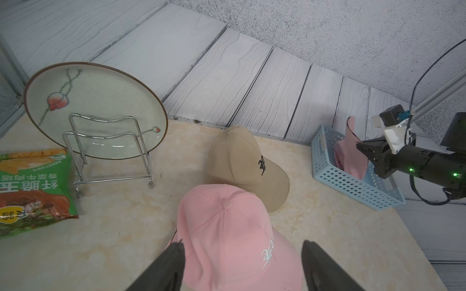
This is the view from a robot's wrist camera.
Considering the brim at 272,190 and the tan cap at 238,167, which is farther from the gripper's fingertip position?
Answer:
The brim.
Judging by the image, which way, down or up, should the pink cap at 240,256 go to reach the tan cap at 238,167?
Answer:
Up.
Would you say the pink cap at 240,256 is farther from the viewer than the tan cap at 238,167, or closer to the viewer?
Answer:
Closer.
